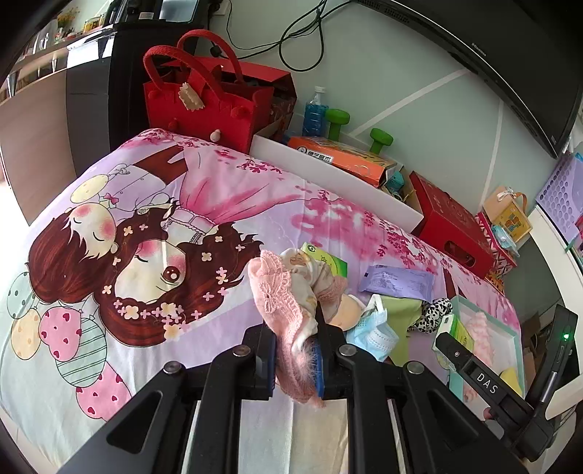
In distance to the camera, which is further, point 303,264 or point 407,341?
point 407,341

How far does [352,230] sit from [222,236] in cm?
21.0

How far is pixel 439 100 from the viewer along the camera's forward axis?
455 millimetres

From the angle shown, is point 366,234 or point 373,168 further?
point 373,168

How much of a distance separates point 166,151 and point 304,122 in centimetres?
42.8

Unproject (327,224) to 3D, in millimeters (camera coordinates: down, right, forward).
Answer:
(-42, 58, 348)

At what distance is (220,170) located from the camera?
13.88 inches

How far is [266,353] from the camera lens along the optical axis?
78 mm

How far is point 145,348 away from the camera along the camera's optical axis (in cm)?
15.7

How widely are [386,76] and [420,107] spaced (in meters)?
0.14

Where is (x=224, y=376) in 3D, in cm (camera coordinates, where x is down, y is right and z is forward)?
(4.1, -2.1, 6.2)

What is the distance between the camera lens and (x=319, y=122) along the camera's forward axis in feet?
1.90

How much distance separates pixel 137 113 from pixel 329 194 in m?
0.53

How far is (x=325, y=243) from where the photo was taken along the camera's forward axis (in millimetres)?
321

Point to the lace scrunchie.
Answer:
(287, 310)

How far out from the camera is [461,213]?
0.57 meters

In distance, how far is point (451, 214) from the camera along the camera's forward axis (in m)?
0.51

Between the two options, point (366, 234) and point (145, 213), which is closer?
point (145, 213)
